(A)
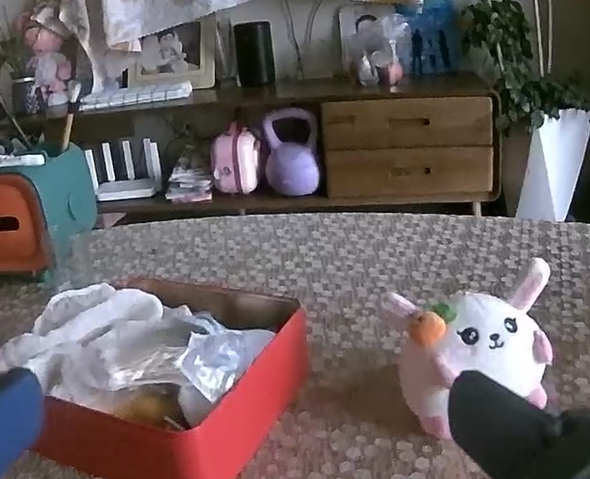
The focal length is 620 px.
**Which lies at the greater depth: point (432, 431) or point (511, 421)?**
point (432, 431)

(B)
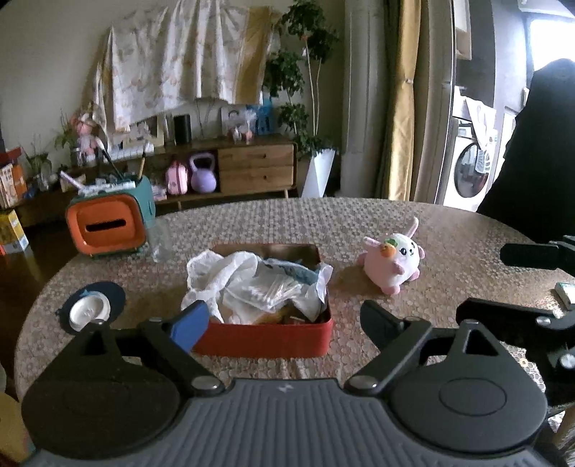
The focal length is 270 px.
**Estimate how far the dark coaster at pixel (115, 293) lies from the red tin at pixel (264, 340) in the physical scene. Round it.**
roughly 12 inches

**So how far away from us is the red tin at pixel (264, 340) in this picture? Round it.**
roughly 12 inches

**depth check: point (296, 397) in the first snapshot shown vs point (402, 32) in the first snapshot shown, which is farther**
point (402, 32) in the first snapshot shown

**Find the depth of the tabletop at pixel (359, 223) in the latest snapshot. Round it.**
roughly 26 inches

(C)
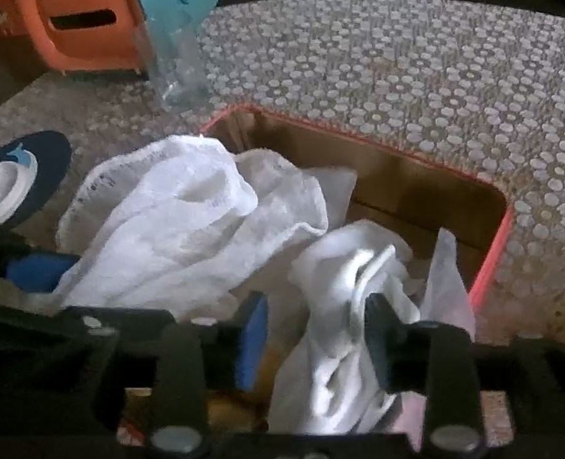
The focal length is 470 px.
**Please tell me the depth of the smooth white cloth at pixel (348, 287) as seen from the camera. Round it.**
roughly 6 inches

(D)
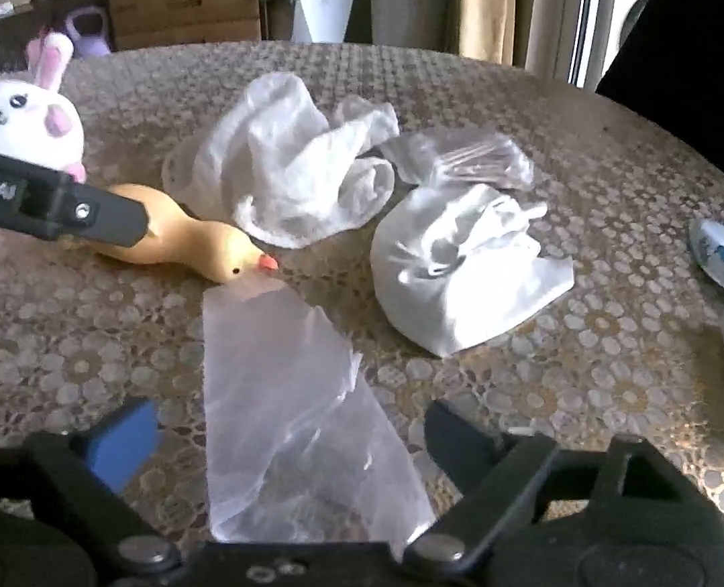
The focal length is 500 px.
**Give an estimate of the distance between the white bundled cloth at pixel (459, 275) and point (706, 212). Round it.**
roughly 11 inches

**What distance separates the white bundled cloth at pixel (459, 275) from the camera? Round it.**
roughly 9 inches

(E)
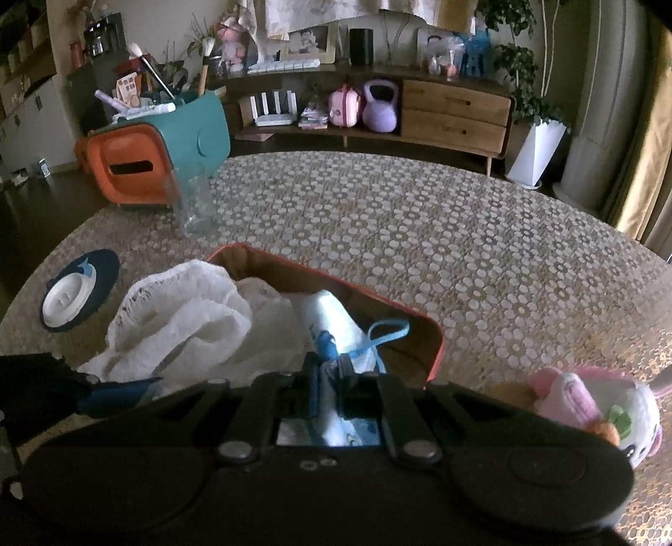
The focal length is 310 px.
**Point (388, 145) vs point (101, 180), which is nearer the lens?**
point (101, 180)

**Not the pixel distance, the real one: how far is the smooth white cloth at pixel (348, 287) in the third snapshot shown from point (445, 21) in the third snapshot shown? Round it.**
roughly 16 inches

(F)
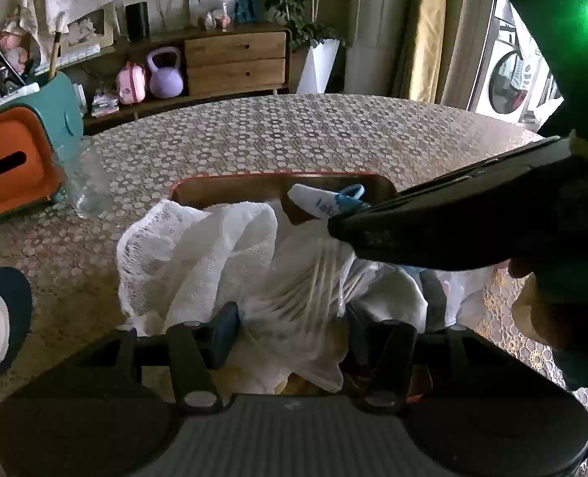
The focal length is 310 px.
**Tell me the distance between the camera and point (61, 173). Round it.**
roughly 10 inches

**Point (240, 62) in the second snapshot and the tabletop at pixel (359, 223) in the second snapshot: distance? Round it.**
roughly 62 inches

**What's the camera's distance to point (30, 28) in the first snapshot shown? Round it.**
roughly 81 inches

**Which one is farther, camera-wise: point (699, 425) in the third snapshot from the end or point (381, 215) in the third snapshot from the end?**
point (381, 215) in the third snapshot from the end

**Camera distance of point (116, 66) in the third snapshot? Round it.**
roughly 18 inches

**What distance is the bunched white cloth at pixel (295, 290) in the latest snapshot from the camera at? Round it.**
roughly 6 inches

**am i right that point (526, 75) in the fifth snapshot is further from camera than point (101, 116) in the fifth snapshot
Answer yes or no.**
no

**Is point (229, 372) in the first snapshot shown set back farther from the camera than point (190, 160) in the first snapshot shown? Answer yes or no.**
no

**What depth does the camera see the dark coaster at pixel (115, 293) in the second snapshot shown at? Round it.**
roughly 16 inches

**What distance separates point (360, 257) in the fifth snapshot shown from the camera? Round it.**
roughly 13 inches

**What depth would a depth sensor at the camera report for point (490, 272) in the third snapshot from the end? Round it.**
roughly 9 inches

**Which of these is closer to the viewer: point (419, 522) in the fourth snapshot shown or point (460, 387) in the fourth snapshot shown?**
point (419, 522) in the fourth snapshot shown

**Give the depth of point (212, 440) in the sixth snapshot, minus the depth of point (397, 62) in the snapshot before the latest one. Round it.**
-51 inches

